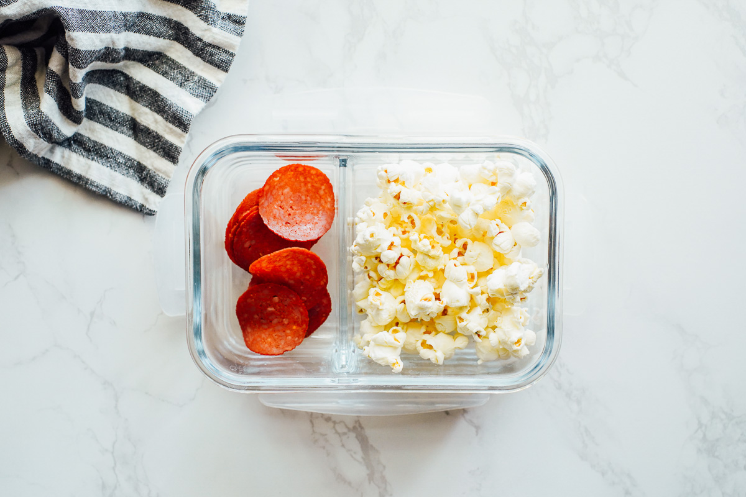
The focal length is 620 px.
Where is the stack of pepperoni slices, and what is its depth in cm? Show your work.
Position in the image: (282, 258)
Endpoints: (273, 355), (291, 164)
Span in pixels = sqrt((291 - 273)**2 + (355 - 164)**2) = 192 px
Physical span ~ 10.2 cm
Distance from the camera = focal length * physical span / span in pixels = 620 * 10.2 / 192 = 32.9 cm
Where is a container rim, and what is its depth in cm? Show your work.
Position in the image: (372, 146)
Endpoints: (187, 247), (560, 268)
Span in pixels = sqrt((560 - 187)**2 + (268 - 247)**2) = 374 px
Physical span ~ 20.2 cm
Distance from the camera = focal length * physical span / span in pixels = 620 * 20.2 / 374 = 33.5 cm
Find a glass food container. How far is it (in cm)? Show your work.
Position in the image: (334, 343)
Endpoints: (188, 260), (561, 302)
Span in pixels = sqrt((561 - 188)**2 + (302 - 260)**2) = 375 px
Physical span ~ 21.2 cm
Distance from the camera = focal length * physical span / span in pixels = 620 * 21.2 / 375 = 35.1 cm
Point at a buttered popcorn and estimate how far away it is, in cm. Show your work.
Position in the image: (444, 261)
Endpoints: (400, 370), (474, 164)
Span in pixels = sqrt((474 - 400)**2 + (370 - 164)**2) = 219 px
Physical span ~ 11.3 cm
Distance from the camera = focal length * physical span / span in pixels = 620 * 11.3 / 219 = 32.0 cm
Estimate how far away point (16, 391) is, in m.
0.38
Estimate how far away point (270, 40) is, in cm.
37.2
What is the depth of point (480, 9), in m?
0.37
